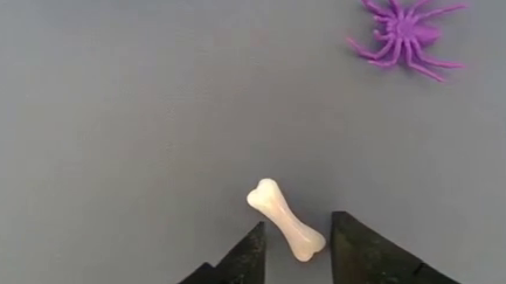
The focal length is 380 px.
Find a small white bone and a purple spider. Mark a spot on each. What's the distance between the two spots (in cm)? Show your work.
Small white bone: at (267, 199), depth ≈ 10.4 cm
Purple spider: at (407, 35), depth ≈ 10.4 cm
Difference in the image plane ≈ 5.9 cm
Depth difference = 10.4 - 10.4 = 0.0 cm
Total distance = sqrt(difference in the image plane^2 + depth difference^2) = sqrt(5.9^2 + 0.0^2) = 5.9 cm
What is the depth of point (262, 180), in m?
0.106
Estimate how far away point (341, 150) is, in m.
0.106
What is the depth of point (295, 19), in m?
0.106
